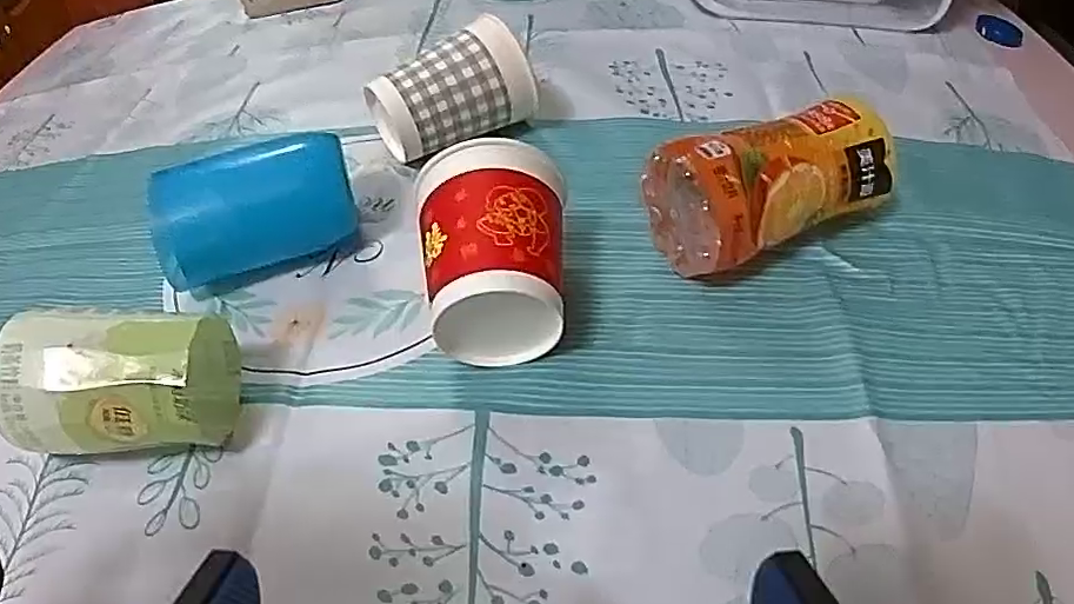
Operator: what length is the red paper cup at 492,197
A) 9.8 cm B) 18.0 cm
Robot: A
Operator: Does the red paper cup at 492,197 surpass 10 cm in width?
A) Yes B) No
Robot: B
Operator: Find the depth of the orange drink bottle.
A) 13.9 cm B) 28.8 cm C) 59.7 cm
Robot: B
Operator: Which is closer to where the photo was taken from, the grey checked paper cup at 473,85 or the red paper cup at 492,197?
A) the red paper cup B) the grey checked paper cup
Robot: A
